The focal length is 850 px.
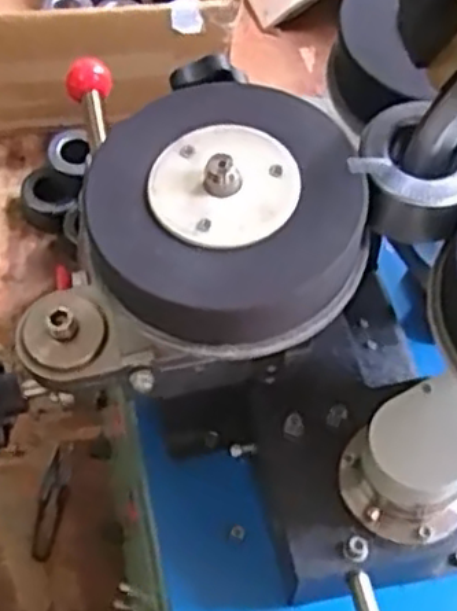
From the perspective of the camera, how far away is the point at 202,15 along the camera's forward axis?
84.1 cm

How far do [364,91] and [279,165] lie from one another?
8.7 centimetres

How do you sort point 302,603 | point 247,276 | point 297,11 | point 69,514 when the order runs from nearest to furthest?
point 247,276
point 302,603
point 69,514
point 297,11

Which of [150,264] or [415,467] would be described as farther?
[415,467]

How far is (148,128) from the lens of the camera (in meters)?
0.422

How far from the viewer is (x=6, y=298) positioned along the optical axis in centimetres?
84.3

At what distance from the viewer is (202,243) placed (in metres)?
0.394

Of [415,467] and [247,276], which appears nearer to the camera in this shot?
[247,276]

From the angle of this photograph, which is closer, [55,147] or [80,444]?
[80,444]

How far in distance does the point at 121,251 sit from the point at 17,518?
41.7 centimetres

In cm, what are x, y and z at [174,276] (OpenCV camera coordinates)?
(-2.4, -1.3, 38.6)

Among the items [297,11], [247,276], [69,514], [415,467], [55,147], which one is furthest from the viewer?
[297,11]

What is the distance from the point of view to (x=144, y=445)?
575 mm

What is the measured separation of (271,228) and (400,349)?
21.1 cm

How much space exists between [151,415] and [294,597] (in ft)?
0.471

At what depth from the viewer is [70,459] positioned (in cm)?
75.3

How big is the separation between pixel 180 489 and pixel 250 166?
25.0 centimetres

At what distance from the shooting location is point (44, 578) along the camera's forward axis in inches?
27.70

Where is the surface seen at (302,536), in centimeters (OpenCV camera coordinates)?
(4.0, 12.7, 48.4)

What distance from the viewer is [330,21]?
1.061 metres

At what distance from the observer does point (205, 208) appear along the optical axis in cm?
39.8

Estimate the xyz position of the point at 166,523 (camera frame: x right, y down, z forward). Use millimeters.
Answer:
(-41, 142, 560)

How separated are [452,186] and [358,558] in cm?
20.5
